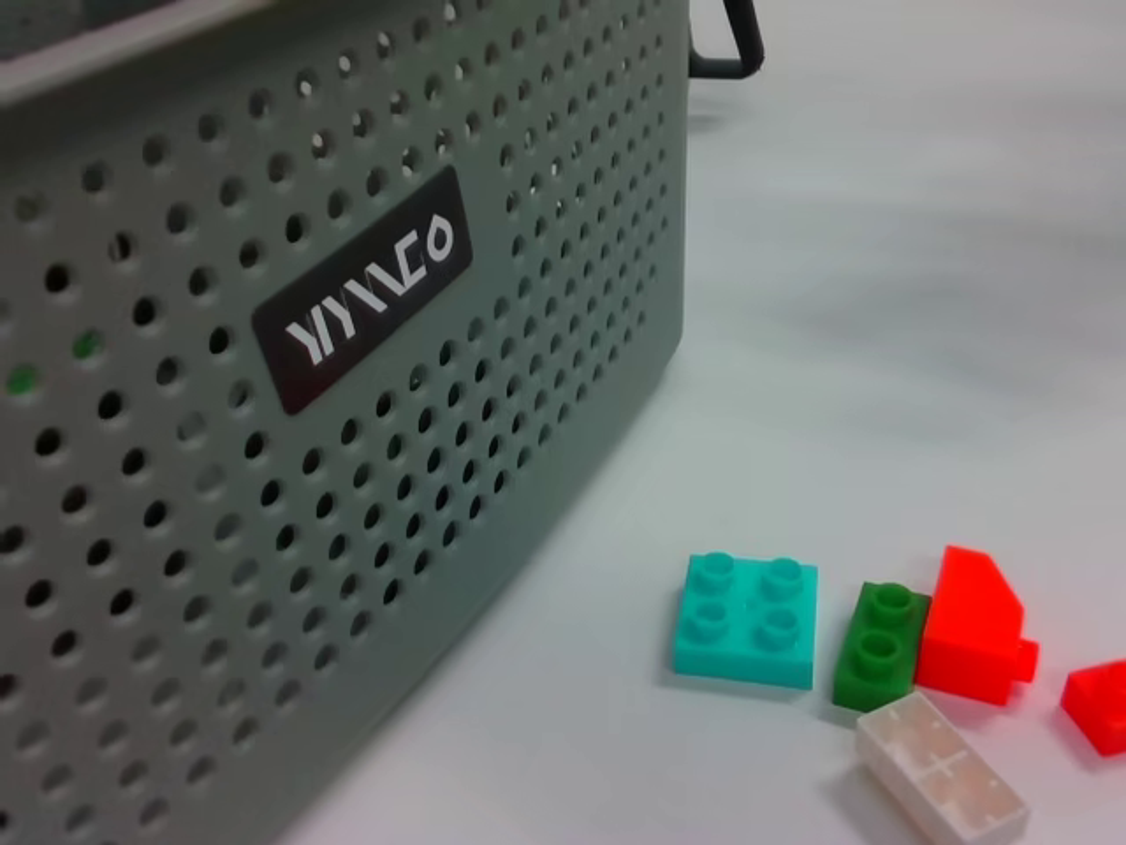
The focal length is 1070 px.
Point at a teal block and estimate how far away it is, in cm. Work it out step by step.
Position in the image: (748, 617)
Endpoints: (678, 614), (815, 628)
Span in the image = √((815 - 678)² + (628 - 614)²) = 138 px
Real span ≈ 3.1 cm
Distance from the camera = focal length · real span / span in the image = 1070 · 3.1 / 138 = 24.0 cm
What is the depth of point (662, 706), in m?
0.243
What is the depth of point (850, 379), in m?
0.344
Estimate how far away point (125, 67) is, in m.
0.138
